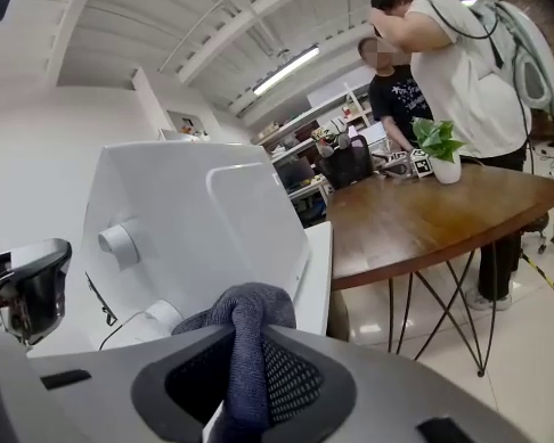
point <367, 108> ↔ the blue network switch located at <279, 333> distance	Not found.
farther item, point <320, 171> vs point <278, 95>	Point <278, 95>.
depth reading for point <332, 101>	8 ft.
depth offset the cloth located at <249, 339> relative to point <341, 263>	-1 ft.
